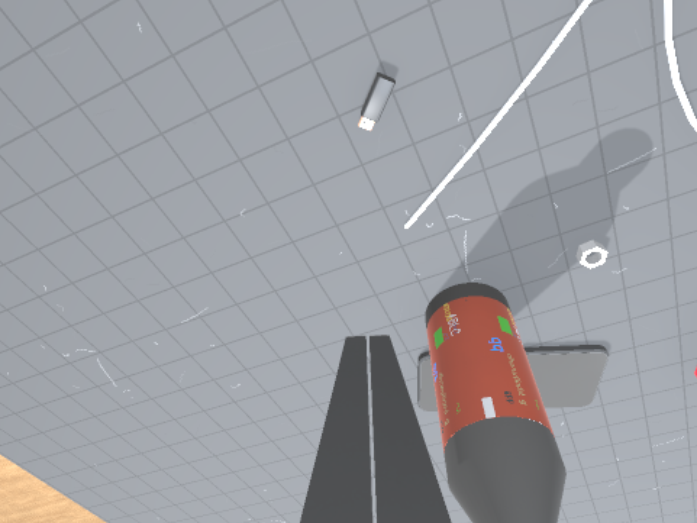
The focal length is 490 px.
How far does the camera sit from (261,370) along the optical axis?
420mm

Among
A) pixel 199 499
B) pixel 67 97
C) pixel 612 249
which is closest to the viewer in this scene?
pixel 67 97

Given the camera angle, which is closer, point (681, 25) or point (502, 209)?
point (681, 25)

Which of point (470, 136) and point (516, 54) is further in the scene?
point (470, 136)

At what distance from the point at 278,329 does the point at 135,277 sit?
0.371 ft

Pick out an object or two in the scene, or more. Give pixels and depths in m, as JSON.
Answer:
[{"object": "plug", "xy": [376, 100], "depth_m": 0.269}, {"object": "phone", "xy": [552, 373], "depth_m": 0.400}, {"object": "bottle", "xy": [491, 416], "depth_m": 0.267}, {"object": "nut", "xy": [594, 258], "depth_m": 0.335}]

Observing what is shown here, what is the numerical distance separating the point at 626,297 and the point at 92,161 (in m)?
0.379

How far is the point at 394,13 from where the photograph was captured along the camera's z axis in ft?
0.821

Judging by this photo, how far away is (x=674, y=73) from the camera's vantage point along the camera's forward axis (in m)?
0.261

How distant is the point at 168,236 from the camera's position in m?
0.338

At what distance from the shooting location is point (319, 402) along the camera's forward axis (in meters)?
0.444

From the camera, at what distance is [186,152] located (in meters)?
0.300

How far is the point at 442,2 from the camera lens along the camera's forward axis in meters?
0.246

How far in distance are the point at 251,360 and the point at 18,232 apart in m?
0.192

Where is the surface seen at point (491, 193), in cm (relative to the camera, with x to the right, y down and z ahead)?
(9.1, -4.3, 31.1)

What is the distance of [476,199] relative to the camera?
31.4cm

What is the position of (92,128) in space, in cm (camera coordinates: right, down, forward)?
(-15.2, -7.9, 29.2)

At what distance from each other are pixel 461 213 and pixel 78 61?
0.787 ft
